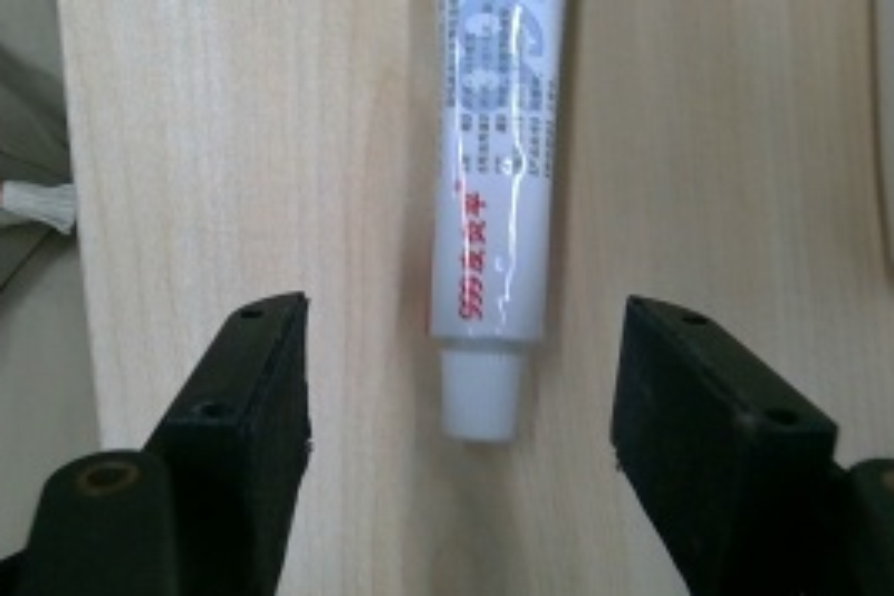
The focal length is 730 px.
Q: Please work out how wide the white lid at (x=477, y=369) is. I need it in cm.
A: About 1.3 cm.
Q: From where this photo was taken, how far away is the white lid at (x=477, y=369) (cm)?
A: About 12.9 cm.
